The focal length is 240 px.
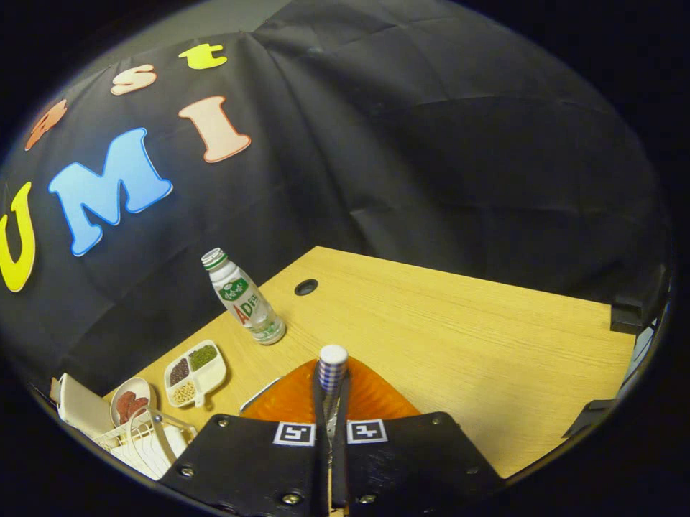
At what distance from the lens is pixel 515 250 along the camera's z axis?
1.865ft

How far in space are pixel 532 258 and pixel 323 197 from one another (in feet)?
2.468

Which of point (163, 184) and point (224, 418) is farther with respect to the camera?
point (163, 184)

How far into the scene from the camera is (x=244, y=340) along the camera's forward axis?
1.336 ft

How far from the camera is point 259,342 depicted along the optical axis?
0.374 metres

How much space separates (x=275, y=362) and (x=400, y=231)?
62.8cm

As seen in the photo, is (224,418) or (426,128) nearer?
(224,418)

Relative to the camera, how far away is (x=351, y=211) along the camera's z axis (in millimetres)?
850

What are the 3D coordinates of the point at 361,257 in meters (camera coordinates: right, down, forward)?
(0.040, -0.003, 0.584)

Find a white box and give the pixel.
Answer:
(82, 406)

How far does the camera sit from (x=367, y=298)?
42.2 centimetres

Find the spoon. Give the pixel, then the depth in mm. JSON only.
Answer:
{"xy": [333, 370], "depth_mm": 98}

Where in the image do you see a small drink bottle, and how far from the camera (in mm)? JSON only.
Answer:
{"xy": [244, 298], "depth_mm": 323}

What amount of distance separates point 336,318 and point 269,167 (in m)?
0.610

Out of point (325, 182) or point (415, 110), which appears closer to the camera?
point (415, 110)

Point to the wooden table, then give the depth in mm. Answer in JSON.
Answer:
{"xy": [477, 337], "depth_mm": 255}

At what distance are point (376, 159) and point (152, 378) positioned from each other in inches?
37.20

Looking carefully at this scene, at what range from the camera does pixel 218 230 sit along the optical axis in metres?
0.616

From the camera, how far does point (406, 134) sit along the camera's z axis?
0.579 metres

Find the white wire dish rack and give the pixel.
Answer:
[143, 439]

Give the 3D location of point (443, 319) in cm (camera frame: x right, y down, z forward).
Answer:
(14.3, 10.0, 30.9)

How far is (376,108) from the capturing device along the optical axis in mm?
567

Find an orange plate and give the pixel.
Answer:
(373, 398)
